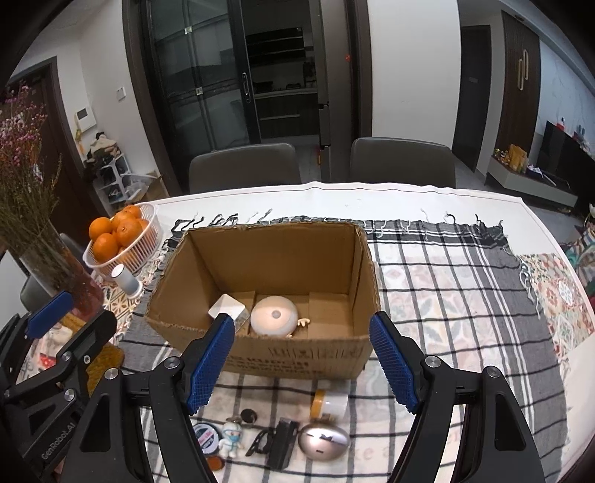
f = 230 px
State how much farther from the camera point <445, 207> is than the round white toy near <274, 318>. I'd say 0.206 m.
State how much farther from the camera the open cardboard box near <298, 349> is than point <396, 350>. I'd say 0.104 m.
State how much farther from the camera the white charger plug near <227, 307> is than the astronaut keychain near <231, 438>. I'd say 0.125 m.
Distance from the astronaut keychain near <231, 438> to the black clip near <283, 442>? I get 0.065 m.
